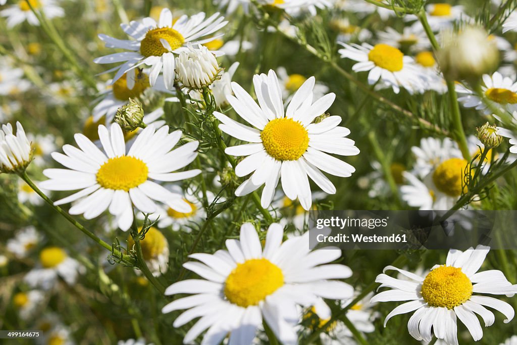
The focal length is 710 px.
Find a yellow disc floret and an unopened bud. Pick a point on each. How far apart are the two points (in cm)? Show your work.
Yellow disc floret: pixel (253, 282), depth ≈ 14.6 cm
Unopened bud: pixel (130, 115), depth ≈ 16.8 cm
Gap in the image plane ≈ 4.7 cm
Depth gap = 16.8 − 14.6 = 2.2 cm
Distance = √(gap in the image plane² + depth gap²) = √(4.7² + 2.2²) = 5.2 cm
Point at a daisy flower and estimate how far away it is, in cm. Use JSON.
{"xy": [122, 173], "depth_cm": 16.0}
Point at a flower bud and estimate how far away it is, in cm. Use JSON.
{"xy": [468, 55], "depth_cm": 14.5}
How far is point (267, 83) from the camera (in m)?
0.174
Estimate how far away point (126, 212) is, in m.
0.152
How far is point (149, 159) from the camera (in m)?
0.165
